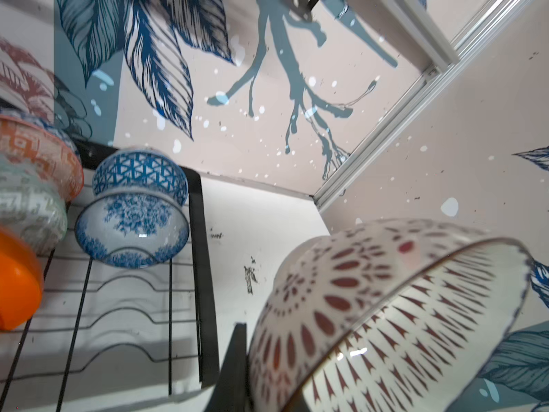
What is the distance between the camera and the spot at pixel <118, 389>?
21.9 cm.

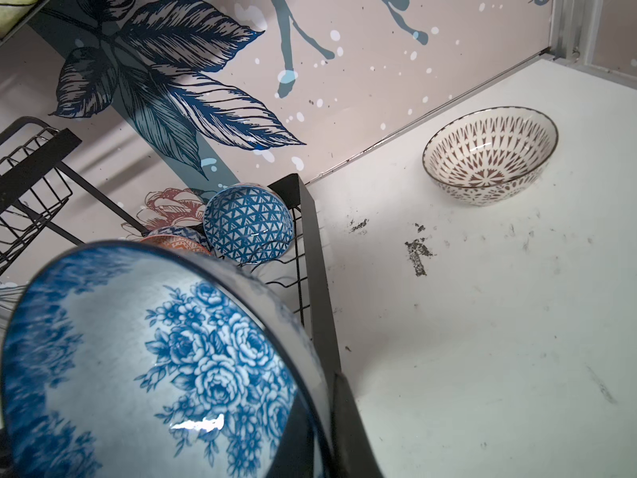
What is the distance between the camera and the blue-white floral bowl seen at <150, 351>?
12.5 cm.

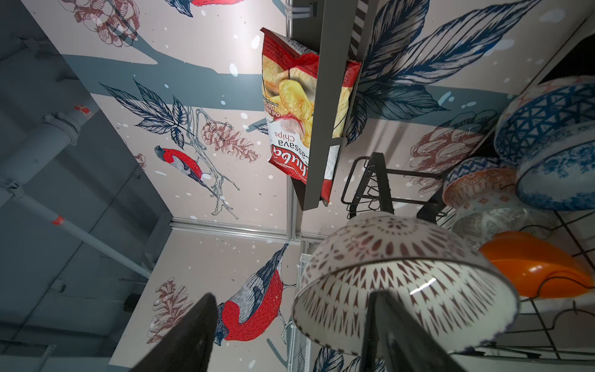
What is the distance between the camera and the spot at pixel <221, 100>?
50.1 cm.

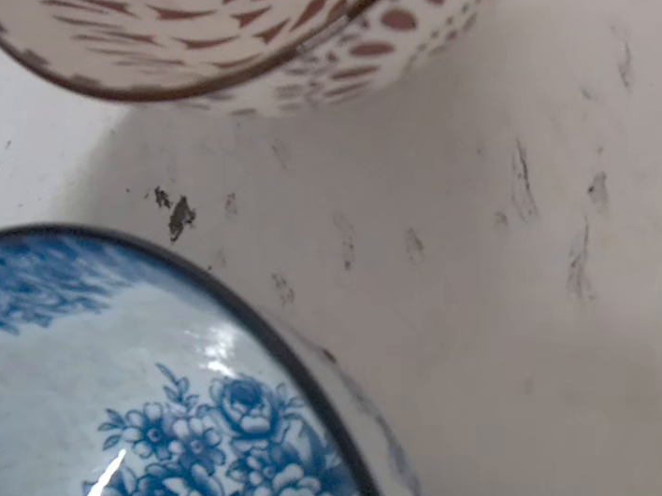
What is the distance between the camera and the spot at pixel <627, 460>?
10.3 cm.

